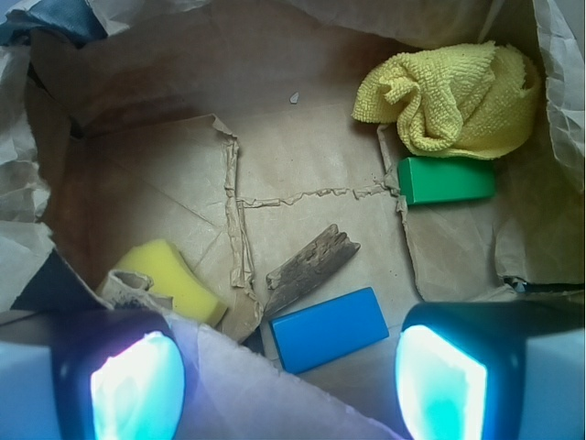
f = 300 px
Point to a green block, then give the depth in m.
446,180, 0.186 metres
Looking at this photo, what's the depth of the blue block?
0.168 metres
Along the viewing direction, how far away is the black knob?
no black knob in view
Give a pixel on the yellow cloth, and its distance along the optical axis in m.
453,99, 0.152 metres
How much farther than the smooth yellow sponge located at 174,280 is the spot at 259,331 from the camera?
0.028 metres
